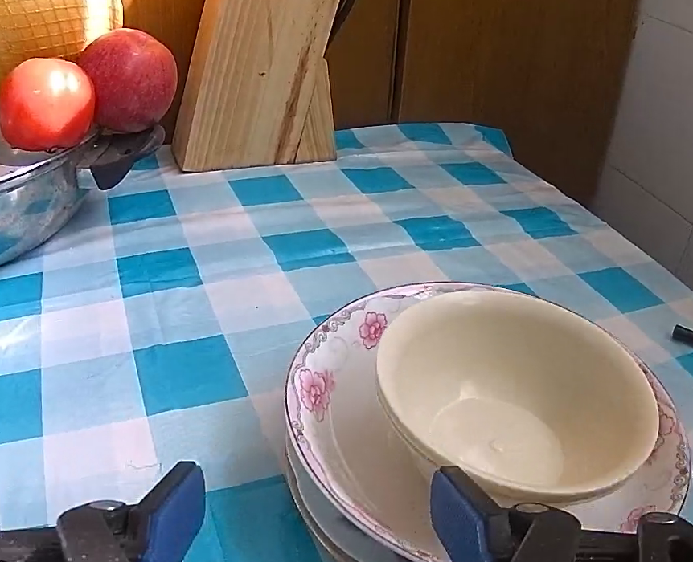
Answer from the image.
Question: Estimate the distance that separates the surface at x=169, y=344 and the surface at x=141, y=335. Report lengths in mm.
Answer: 20 mm.

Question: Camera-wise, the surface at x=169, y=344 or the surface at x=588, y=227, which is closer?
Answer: The surface at x=169, y=344.

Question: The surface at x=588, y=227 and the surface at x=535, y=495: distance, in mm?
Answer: 408 mm.

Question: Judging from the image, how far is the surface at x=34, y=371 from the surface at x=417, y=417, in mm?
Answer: 218 mm.

